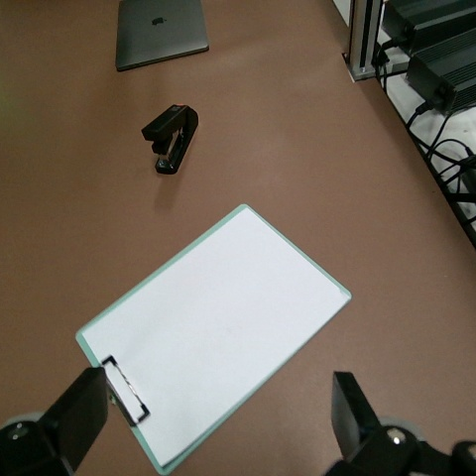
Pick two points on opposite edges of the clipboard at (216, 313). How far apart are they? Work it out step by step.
Real size: about 30.5 cm
Edge pixels: (120, 406), (291, 243)
Size in the image = sqrt((291 - 120)^2 + (406 - 243)^2) = 236 px
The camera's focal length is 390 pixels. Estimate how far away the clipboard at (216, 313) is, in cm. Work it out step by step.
Depth = focal length * real size / size in the image = 390 * 30.5 / 236 = 50.4 cm
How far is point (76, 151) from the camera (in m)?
0.728
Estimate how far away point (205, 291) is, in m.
0.530
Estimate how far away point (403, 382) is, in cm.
43.6
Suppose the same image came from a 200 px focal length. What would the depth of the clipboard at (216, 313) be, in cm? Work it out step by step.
Depth = focal length * real size / size in the image = 200 * 30.5 / 236 = 25.8 cm
